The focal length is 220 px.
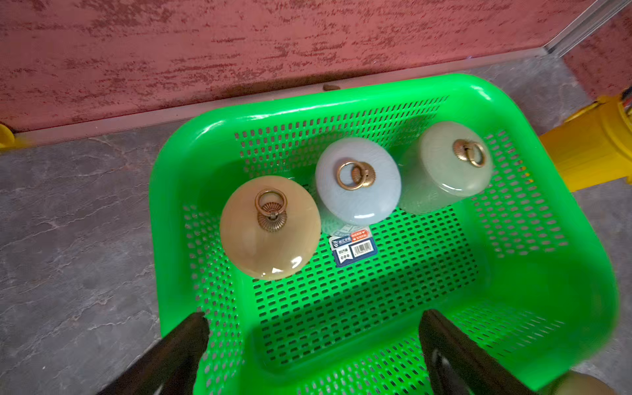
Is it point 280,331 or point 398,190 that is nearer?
point 398,190

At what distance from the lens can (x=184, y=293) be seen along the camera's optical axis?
0.15 m

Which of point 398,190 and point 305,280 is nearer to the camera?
point 398,190

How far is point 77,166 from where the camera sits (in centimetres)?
25.1

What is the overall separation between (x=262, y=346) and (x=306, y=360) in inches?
1.84

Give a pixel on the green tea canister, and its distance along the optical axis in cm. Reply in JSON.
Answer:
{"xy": [444, 168], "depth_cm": 21.5}

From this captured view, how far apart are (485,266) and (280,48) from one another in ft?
1.23

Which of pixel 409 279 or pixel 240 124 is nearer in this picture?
pixel 240 124

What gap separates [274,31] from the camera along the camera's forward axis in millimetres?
266

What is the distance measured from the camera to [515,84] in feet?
1.35

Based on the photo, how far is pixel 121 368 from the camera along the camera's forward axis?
0.671ft

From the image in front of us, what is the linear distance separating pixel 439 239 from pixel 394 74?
279 mm

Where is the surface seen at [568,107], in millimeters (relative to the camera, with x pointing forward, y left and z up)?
(416, -479, 156)

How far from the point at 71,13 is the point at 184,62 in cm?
9.2

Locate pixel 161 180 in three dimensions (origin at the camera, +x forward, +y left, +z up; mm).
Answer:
(166, 114, 10)

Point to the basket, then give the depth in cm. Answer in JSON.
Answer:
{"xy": [341, 102], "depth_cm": 21.4}

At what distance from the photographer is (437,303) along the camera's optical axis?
0.27 metres

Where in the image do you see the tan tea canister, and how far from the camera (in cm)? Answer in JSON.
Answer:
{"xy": [270, 236], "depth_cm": 16.5}

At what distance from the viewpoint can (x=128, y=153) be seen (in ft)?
0.87

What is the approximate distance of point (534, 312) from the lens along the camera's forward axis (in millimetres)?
220

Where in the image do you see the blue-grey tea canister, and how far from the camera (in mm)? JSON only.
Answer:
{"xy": [357, 191], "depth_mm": 189}
